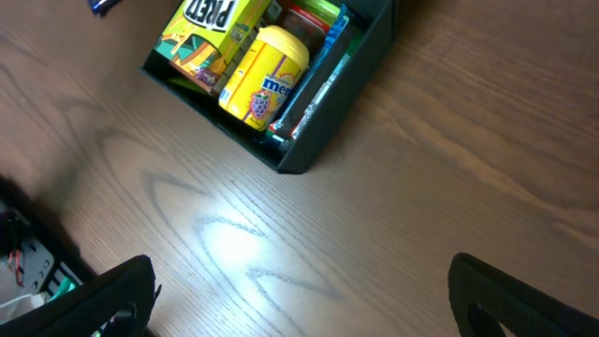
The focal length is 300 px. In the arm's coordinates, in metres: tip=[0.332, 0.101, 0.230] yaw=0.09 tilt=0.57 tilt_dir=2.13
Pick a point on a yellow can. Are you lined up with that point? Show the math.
Yellow can: at (273, 65)
Spot straight below the gripper: (359, 215)
Offset right in the picture ≈ -0.070 m
Offset up in the picture ≈ 0.142 m
Picture right, in the arm's axes = (cos(yaw), sin(yaw)) = (cos(0.09), sin(0.09)) = (0.996, 0.090)
Picture up, in the arm's axes = (-sin(yaw), cos(yaw)) = (-0.090, 0.996)
Move = offset right · picture right + offset up · picture up = -0.070 · (0.996, 0.090) + 0.142 · (-0.090, 0.996) = (-0.083, 0.135) m
New position = tip + move = (0.332, 0.101) + (-0.083, 0.135) = (0.249, 0.236) m
Distance to move = √((-0.083)² + 0.135²) = 0.158 m
Lined up (within 0.02 m)? 0.158 ≥ 0.02, so no
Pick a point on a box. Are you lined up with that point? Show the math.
Box: at (294, 162)
Spot straight below the gripper: (359, 215)
Offset right in the picture ≈ -0.057 m
Offset up in the picture ≈ 0.053 m
Picture right, in the arm's axes = (cos(yaw), sin(yaw)) = (cos(0.09), sin(0.09)) = (0.996, 0.090)
Picture up, in the arm's axes = (-sin(yaw), cos(yaw)) = (-0.090, 0.996)
Move = offset right · picture right + offset up · picture up = -0.057 · (0.996, 0.090) + 0.053 · (-0.090, 0.996) = (-0.062, 0.048) m
New position = tip + move = (0.332, 0.101) + (-0.062, 0.048) = (0.270, 0.149) m
Distance to move = √((-0.062)² + 0.048²) = 0.078 m
Lined up (within 0.02 m)? 0.078 ≥ 0.02, so no
